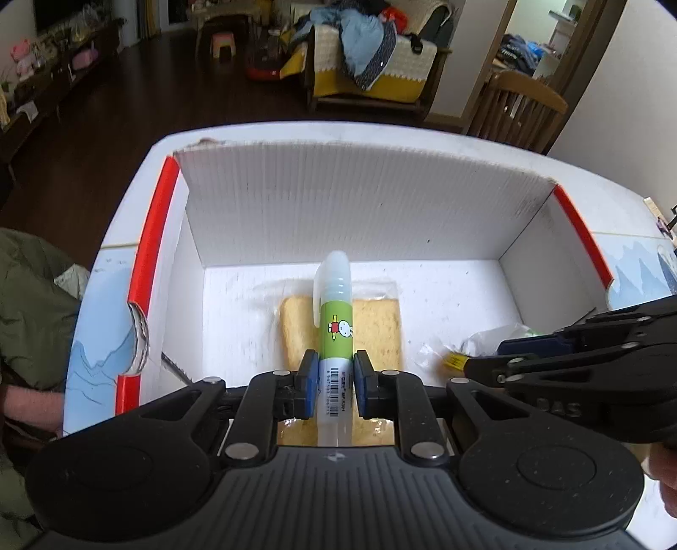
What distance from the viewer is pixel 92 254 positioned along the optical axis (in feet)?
3.340

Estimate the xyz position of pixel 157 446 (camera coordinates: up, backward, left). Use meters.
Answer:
(-0.037, -0.055, 0.040)

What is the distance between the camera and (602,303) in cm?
16.4

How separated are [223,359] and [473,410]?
0.171 meters

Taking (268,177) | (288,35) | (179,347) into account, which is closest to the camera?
(179,347)

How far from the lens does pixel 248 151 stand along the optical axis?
0.160 meters

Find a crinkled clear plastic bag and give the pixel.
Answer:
(491, 341)

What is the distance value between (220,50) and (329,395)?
127.43 inches

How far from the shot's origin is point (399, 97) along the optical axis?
164.8 cm

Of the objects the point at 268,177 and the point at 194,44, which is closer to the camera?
the point at 268,177

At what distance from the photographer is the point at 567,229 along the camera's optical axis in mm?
196

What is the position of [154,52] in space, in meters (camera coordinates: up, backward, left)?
(2.474, -2.305, 1.947)

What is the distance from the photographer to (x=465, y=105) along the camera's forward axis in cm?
182.0

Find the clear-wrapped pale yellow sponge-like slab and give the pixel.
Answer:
(381, 330)

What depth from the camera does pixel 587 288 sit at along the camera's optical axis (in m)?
0.179

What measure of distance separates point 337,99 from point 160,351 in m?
1.857

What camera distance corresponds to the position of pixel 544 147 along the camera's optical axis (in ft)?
3.451

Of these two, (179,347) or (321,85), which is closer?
(179,347)

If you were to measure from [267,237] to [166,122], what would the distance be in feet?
6.164
